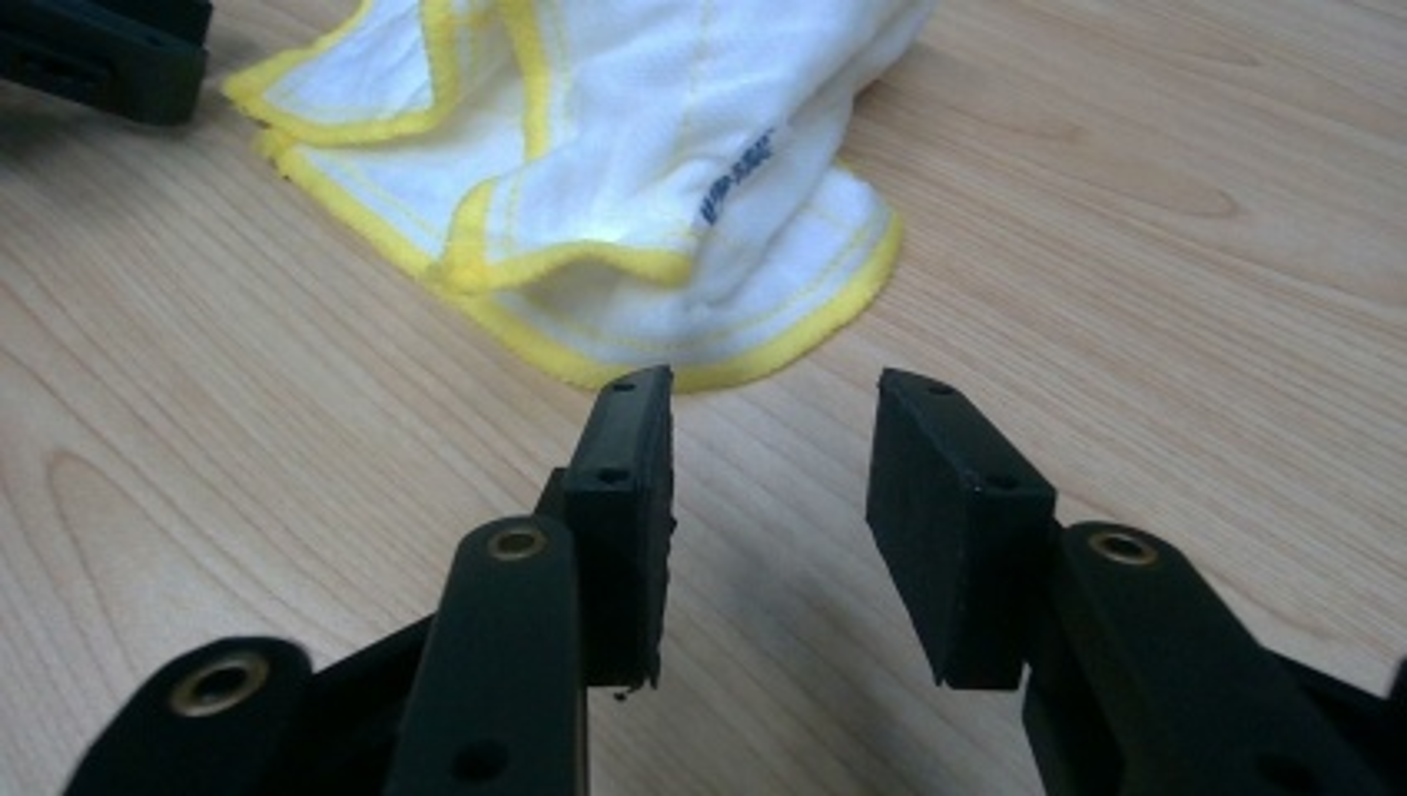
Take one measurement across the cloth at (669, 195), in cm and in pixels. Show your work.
True size ≈ 14.0 cm
Opposite edges: (310, 195), (874, 195)
Apparent size = 874 - 310 = 564 px
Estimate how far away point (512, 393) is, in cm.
15.2
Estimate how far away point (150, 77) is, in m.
0.18
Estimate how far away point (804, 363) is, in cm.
15.5
